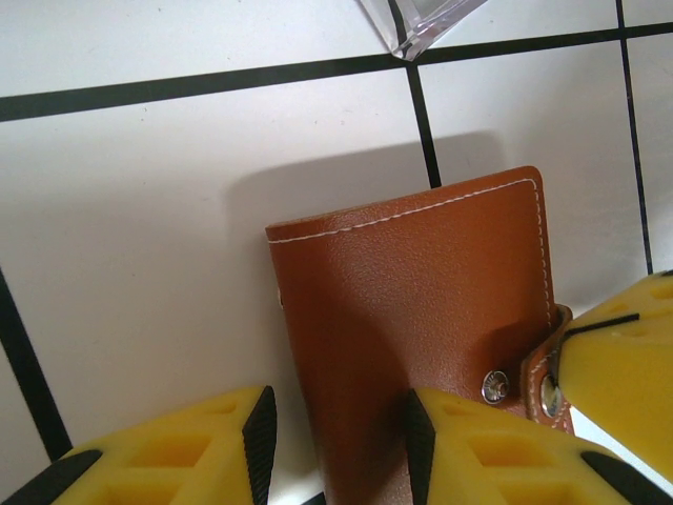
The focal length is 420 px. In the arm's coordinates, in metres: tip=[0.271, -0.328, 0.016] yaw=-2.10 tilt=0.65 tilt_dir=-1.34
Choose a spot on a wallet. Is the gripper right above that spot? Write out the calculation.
Wallet: pixel (424, 289)
Going straight down, the gripper lands at: (340, 406)
Error right in the image ≈ 0.016 m
Error up in the image ≈ 0.027 m
Image right, in the arm's axes = (cos(yaw), sin(yaw)) = (cos(-2.10), sin(-2.10)) = (-0.505, -0.863)
Image up, in the arm's axes = (-sin(yaw), cos(yaw)) = (0.863, -0.505)
Move = error right · image right + error up · image up = 0.016 · (-0.505, -0.863) + 0.027 · (0.863, -0.505) = (0.015, -0.027) m
Goal = tip + move = (0.271, -0.328) + (0.015, -0.027) = (0.286, -0.355) m
Distance to move = √(0.015² + (-0.027)²) = 0.031 m
Lined up (within 0.02 m)? 0.031 ≥ 0.02, so no
